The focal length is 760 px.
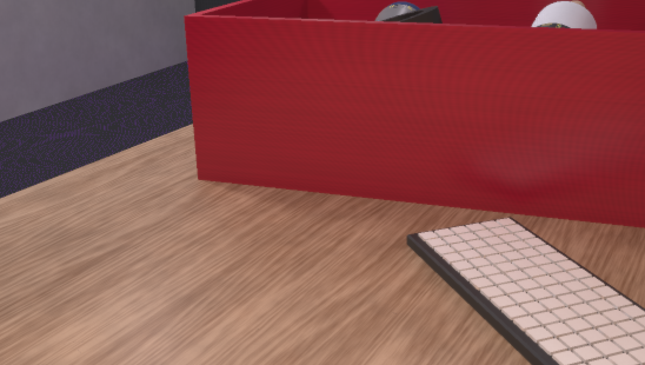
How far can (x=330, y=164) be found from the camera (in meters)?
0.96

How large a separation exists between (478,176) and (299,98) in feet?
0.79

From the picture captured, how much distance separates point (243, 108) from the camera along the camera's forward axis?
0.97m

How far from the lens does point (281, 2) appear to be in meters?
1.20

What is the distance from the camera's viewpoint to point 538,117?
844mm

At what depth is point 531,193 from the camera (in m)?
0.88

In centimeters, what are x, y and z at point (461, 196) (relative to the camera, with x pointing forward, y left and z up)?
(90.9, -16.8, -1.6)

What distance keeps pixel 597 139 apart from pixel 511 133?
0.10 meters

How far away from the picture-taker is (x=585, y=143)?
0.83 m

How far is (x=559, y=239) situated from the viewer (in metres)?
0.82

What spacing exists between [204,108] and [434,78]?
311mm

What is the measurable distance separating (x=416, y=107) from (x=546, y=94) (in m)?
0.15

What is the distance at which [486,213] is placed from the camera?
89.6 cm

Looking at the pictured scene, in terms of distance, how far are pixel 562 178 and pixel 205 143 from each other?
0.46 metres

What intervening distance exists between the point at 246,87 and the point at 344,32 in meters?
0.15

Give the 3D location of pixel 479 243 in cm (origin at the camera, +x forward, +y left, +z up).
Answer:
(78.1, -16.3, -6.3)

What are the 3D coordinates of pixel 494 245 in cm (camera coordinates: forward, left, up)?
(77.5, -17.8, -6.5)

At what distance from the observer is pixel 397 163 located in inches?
36.38
